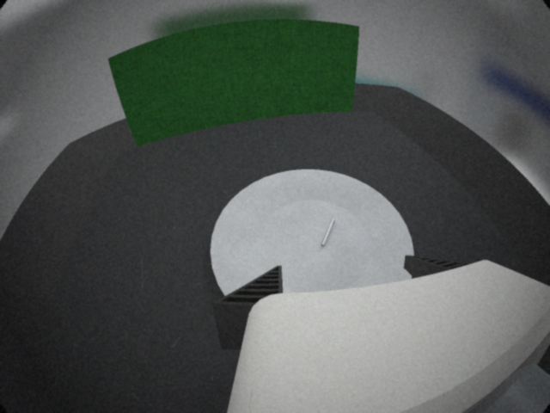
### What lateral and vertical jog brings the TCP onto the line toward pixel x=308, y=227? I need it in inches.
0.5 left, 0.3 up

### How far should I advance the hand so its fingertips are level with the driver bit located at x=327, y=232? I need it in inches.
4.0

### How much more forward travel do the fingers need to be level with pixel x=308, y=227? I need it in inches.
4.5

### Before grasping the plate located at x=298, y=231, does the gripper need to go left?
Yes.

### Up or down in my own frame, to aim at pixel x=255, y=189?
up

### I need the distance between the fingertips and pixel x=240, y=281. I need it in inches.
4.2

### Would the plate located at x=298, y=231 remain out ahead of the end effector after it moves 5.6 inches forward?
No.

### In which lateral direction, left or right, does pixel x=255, y=189 sit relative to the gripper?
left

